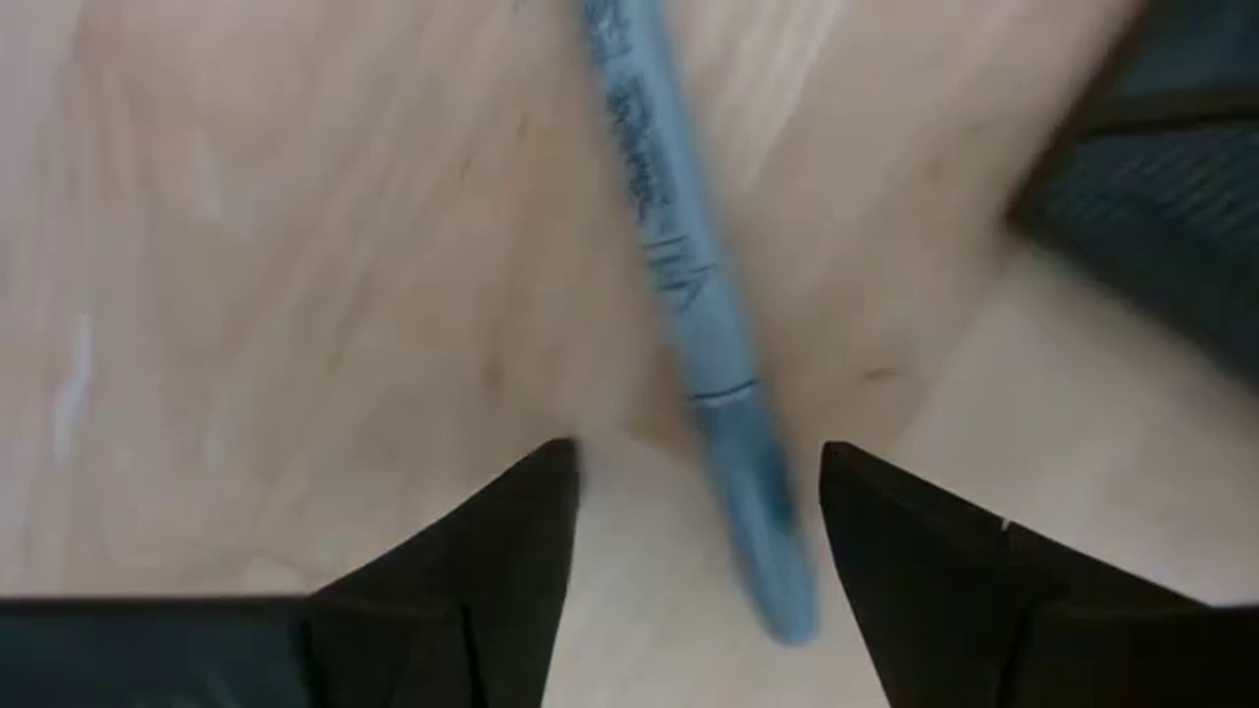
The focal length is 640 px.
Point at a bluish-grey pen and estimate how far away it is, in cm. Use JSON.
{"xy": [632, 52], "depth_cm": 9.1}
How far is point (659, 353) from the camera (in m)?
0.105
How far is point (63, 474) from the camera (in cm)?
9.7
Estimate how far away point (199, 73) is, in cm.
8.6
